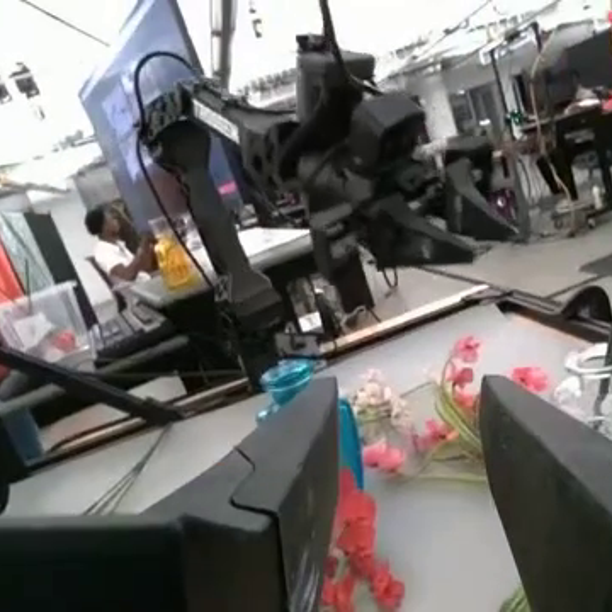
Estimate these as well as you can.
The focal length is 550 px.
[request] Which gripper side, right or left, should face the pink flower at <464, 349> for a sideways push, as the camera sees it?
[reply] right
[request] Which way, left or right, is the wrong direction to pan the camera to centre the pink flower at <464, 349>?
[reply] left
